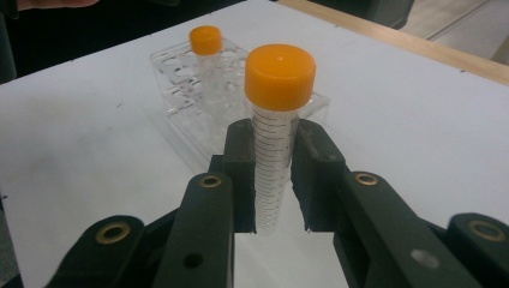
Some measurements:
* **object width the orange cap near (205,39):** 2.0 cm
